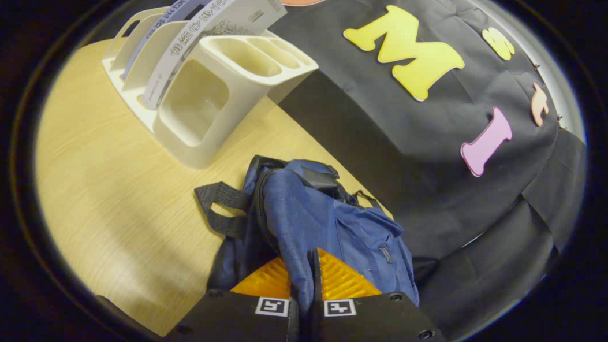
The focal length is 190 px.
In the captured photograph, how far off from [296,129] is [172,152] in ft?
1.323

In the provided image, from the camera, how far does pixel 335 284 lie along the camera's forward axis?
0.086m

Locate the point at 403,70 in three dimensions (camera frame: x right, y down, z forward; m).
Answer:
(0.317, -0.375, 0.469)

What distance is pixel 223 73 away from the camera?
13.0 centimetres

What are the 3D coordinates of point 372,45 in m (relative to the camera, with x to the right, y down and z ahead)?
(0.221, -0.471, 0.459)

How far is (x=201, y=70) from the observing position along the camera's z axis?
14.7cm

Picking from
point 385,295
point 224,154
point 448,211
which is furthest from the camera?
point 448,211

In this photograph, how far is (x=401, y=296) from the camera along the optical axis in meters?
0.060

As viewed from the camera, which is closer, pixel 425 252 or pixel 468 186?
pixel 468 186

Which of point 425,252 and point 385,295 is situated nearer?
point 385,295

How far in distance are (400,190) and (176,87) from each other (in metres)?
0.700

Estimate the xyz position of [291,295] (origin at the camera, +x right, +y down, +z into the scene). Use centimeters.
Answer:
(-0.6, 7.0, 7.5)

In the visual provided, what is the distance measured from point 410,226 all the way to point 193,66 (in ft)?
2.714

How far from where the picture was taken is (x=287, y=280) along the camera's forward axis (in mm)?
91

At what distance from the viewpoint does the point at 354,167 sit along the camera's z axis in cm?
62.9

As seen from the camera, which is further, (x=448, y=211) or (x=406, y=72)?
(x=448, y=211)

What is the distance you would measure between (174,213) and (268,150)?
0.232 metres

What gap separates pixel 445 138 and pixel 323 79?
45.7 cm

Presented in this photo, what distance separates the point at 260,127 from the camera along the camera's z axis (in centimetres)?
39.1

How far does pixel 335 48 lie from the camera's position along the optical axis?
484 millimetres

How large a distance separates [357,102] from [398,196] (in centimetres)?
40.1

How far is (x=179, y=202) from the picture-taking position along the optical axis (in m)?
0.148

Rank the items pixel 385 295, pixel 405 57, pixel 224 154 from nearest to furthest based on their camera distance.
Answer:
pixel 385 295 < pixel 224 154 < pixel 405 57
